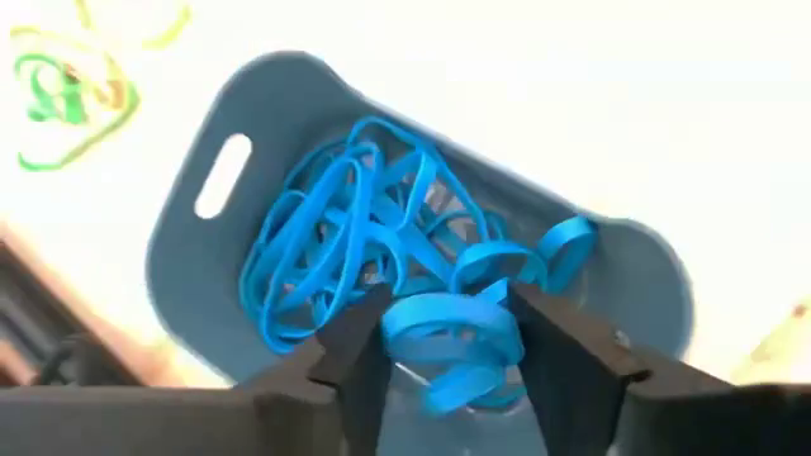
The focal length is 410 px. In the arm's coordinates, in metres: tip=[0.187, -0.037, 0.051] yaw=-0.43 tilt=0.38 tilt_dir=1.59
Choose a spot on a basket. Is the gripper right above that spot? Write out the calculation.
Basket: pixel (203, 241)
Where the gripper would land: (446, 303)
Error right in the image ≈ -0.092 m
Error up in the image ≈ 0.016 m
Image right, in the arm's axes = (cos(yaw), sin(yaw)) = (cos(-0.43), sin(-0.43)) = (0.909, -0.417)
Image up, in the arm's axes = (-sin(yaw), cos(yaw)) = (0.417, 0.909)
Move = error right × image right + error up × image up = -0.092 × (0.909, -0.417) + 0.016 × (0.417, 0.909) = (-0.077, 0.053) m
New position = tip + move = (0.187, -0.037) + (-0.077, 0.053) = (0.110, 0.016) m
Distance to move = √((-0.077)² + 0.053²) = 0.093 m
Lined up (within 0.02 m)? 0.093 ≥ 0.02, so no
